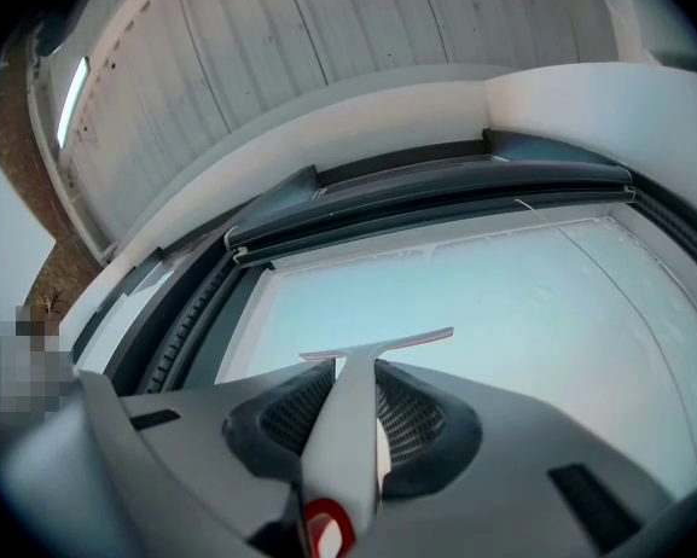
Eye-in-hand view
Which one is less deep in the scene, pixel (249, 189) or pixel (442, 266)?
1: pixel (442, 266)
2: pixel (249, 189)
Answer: 1
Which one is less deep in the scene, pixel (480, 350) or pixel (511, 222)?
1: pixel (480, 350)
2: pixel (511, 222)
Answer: 1
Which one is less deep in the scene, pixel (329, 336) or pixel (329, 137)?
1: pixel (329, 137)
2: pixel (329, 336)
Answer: 2
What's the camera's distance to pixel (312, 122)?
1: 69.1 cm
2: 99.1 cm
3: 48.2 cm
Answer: 1
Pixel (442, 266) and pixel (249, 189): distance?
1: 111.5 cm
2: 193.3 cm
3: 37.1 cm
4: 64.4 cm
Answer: 1
